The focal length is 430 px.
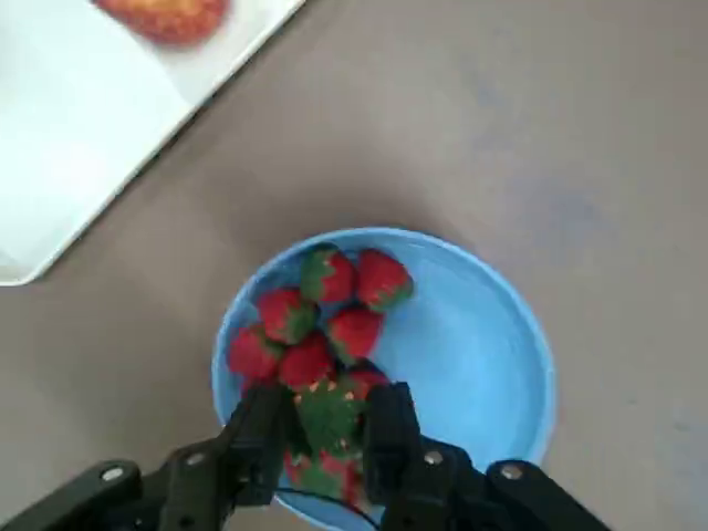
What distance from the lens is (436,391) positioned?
0.265 meters

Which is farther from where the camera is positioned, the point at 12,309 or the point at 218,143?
the point at 12,309

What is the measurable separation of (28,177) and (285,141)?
169 millimetres

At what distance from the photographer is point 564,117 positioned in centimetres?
22.8

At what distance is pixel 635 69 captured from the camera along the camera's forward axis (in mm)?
220

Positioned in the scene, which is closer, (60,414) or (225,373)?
(225,373)

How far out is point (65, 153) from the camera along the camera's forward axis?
262mm

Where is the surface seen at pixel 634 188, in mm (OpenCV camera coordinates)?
(151, -45, 232)

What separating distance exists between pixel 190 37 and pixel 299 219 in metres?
0.113

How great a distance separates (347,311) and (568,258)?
129 mm

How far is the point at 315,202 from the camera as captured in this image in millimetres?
253

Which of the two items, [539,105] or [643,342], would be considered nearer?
[539,105]

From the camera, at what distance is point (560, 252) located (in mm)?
244

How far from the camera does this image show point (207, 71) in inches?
9.52

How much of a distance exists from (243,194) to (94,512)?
0.641 feet

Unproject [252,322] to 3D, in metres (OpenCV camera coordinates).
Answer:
(-0.062, 0.031, 0.254)

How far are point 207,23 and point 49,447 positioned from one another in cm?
31.3

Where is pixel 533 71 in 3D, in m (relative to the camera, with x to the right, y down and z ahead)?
(0.094, -0.106, 0.225)

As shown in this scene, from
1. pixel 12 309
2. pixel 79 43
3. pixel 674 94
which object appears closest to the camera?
pixel 674 94

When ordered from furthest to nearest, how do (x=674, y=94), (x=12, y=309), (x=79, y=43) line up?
1. (x=12, y=309)
2. (x=79, y=43)
3. (x=674, y=94)

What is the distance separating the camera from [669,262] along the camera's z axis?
0.238 m

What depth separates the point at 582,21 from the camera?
21.8cm

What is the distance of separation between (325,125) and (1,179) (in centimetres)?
21.2
